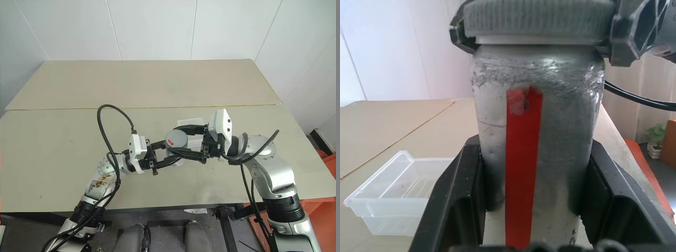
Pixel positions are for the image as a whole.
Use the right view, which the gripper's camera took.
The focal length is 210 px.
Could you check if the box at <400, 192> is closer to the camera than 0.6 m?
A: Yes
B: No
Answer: A
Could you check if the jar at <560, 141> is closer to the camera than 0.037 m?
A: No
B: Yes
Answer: A
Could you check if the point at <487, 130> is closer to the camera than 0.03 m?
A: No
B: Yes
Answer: A
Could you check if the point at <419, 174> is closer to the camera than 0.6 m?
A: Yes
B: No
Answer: A
